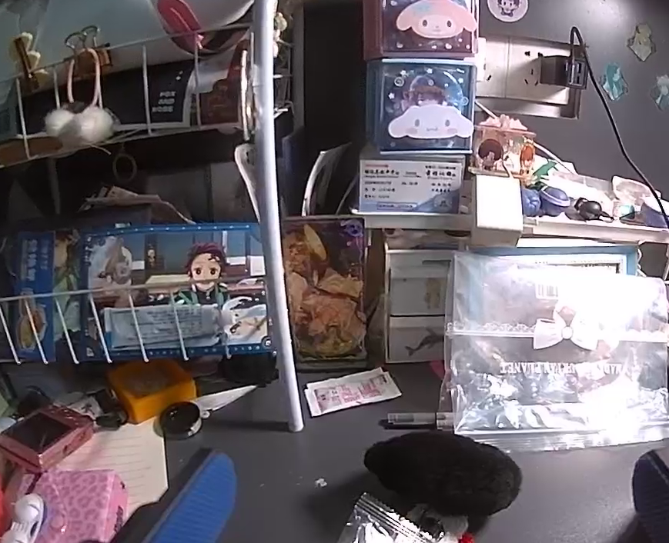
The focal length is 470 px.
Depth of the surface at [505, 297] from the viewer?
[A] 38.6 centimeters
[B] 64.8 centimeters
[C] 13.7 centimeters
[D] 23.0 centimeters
A
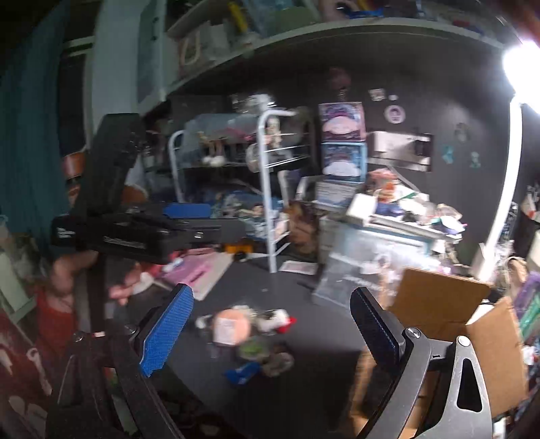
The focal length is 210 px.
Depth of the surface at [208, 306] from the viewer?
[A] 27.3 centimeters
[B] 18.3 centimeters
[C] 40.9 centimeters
C
